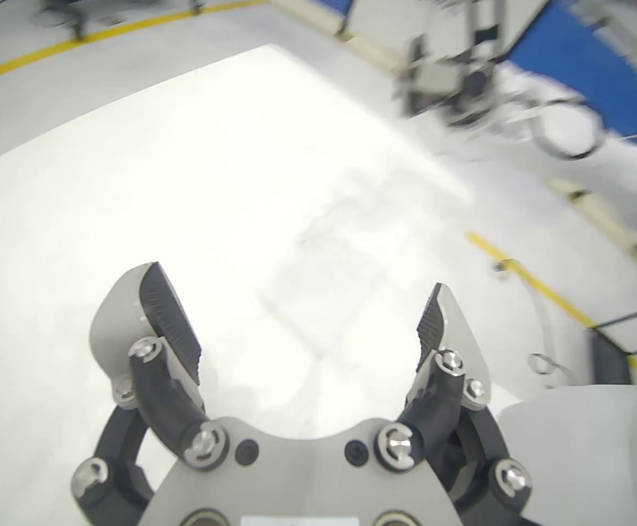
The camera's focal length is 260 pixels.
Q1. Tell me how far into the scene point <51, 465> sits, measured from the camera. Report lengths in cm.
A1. 17.0

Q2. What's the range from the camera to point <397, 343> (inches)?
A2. 13.4

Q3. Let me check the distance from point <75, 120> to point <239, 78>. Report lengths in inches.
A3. 11.2

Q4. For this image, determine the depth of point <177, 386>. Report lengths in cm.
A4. 6.9

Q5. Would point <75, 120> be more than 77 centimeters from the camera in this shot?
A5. no

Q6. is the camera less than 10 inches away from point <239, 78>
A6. no

